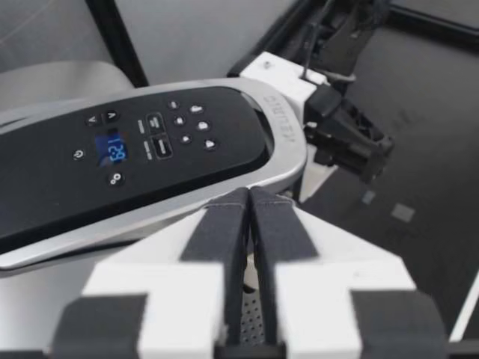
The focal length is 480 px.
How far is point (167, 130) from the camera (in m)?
0.303
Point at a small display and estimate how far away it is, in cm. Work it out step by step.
Pixel: (112, 151)
Endpoints: (96, 149), (125, 144)
Size in pixels = √((125 − 96)² + (149 − 144)²) = 29 px
Real size ≈ 1.8 cm
Depth = focal length × real size ÷ size in pixels = 480 × 1.8 ÷ 29 = 29.8 cm
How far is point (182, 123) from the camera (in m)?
0.305
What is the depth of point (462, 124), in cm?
62.5
